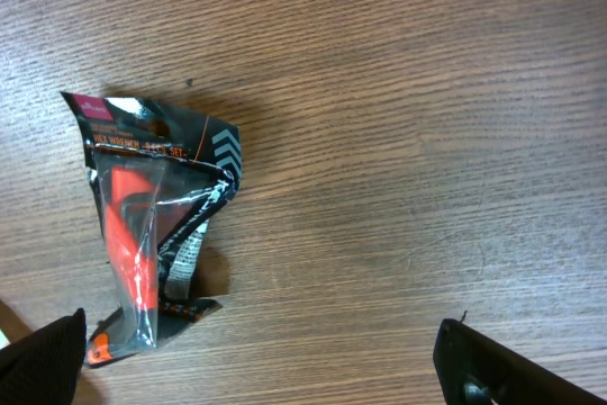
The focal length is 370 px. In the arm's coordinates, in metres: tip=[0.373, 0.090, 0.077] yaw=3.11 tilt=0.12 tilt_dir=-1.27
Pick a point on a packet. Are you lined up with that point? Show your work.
Packet: at (162, 150)
Going straight down, the gripper lands at: (267, 216)
Error right in the picture ≈ -0.045 m
Error up in the picture ≈ 0.036 m
Picture right, in the arm's axes = (cos(yaw), sin(yaw)) = (cos(3.11), sin(3.11)) = (-1.000, 0.032)
Picture up, in the arm's axes = (-sin(yaw), cos(yaw)) = (-0.032, -1.000)
Move = error right × picture right + error up × picture up = -0.045 × (-1.000, 0.032) + 0.036 × (-0.032, -1.000) = (0.044, -0.037) m
Goal = tip + move = (0.373, 0.090) + (0.044, -0.037) = (0.417, 0.053) m
Distance to move = √(0.044² + (-0.037)²) = 0.057 m
Lined up (within 0.02 m)? 0.057 ≥ 0.02, so no
